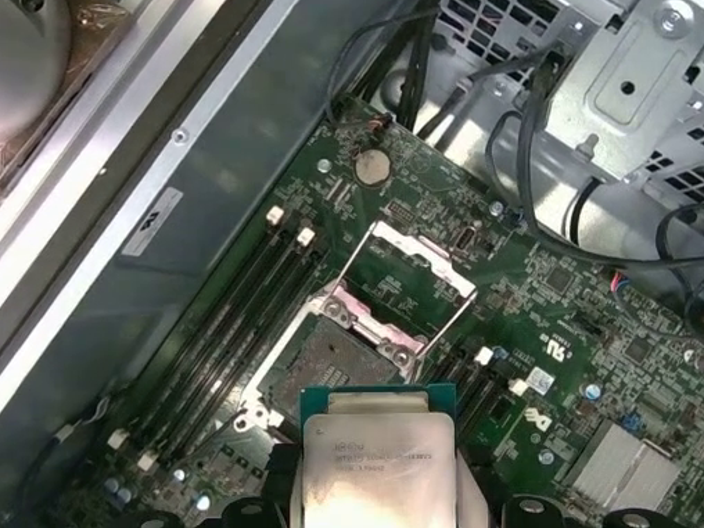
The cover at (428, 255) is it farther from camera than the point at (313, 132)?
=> No.
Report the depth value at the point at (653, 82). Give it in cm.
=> Roughly 23.3 centimetres.
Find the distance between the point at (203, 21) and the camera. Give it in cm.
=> The camera is 34.6 centimetres from the point at (203, 21).
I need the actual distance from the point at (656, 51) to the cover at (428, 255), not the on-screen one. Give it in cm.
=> 13.2 centimetres
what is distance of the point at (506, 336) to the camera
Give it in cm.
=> Somewhere near 31.0 centimetres.
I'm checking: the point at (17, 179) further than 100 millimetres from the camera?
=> Yes.
